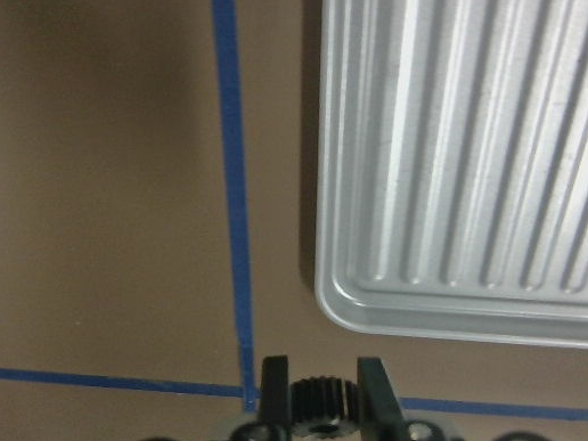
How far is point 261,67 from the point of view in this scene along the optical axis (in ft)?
0.742

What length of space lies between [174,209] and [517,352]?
205mm

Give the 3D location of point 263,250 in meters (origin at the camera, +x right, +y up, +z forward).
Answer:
(-0.016, -0.015, 0.277)

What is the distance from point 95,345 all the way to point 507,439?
0.272 metres

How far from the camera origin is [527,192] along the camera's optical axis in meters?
0.247

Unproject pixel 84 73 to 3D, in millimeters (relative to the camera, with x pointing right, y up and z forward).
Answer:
(-94, 66, 233)

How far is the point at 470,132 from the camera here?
0.234 metres

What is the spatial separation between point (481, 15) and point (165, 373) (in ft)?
0.869

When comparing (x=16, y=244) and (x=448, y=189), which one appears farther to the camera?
(x=16, y=244)

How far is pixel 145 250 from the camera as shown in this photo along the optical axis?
283 millimetres

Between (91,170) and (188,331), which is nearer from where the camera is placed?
(91,170)

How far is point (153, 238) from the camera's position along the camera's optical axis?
10.97 inches

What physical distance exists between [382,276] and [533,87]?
0.116 m

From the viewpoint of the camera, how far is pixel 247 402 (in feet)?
1.114

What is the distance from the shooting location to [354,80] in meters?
0.225

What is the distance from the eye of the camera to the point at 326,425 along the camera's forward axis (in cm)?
14.6

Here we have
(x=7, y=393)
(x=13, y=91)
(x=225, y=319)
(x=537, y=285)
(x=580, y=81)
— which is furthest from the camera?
(x=7, y=393)

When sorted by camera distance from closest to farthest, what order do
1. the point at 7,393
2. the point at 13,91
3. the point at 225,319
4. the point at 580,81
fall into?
the point at 580,81 < the point at 13,91 < the point at 225,319 < the point at 7,393

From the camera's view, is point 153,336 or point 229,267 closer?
point 229,267

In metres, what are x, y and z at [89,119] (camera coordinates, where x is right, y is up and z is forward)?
(-0.096, 0.047, 0.245)

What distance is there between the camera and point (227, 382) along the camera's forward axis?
333 millimetres

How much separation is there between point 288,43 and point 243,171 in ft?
0.212

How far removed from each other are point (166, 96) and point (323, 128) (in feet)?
0.237
